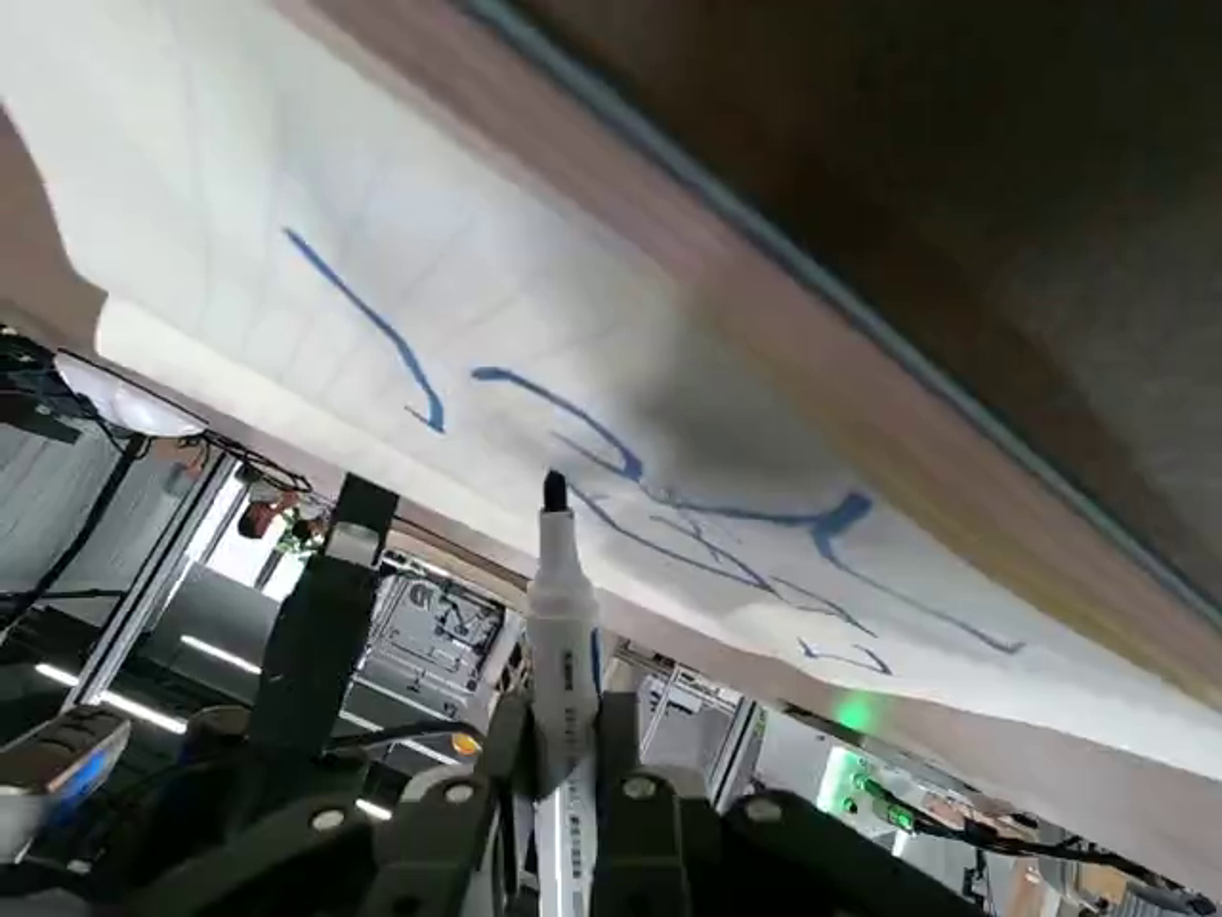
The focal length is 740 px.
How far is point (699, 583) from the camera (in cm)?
17.5
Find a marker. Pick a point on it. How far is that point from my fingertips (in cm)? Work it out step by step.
Where the fingertips would meet: at (573, 721), depth: about 15.6 cm
Marker: at (562, 619), depth: about 13.5 cm
Ahead = object depth - fingertip depth = 13.5 - 15.6 = -2.1 cm
Right of the fingertips: about -0.1 cm
Down from the fingertips: about -2.6 cm
Total distance = sqrt(ahead^2 + right^2 + down^2) = sqrt((-2.1)^2 + (-0.1)^2 + (-2.6)^2) = 3.3 cm
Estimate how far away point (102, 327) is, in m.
0.166
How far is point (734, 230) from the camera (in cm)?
5.2
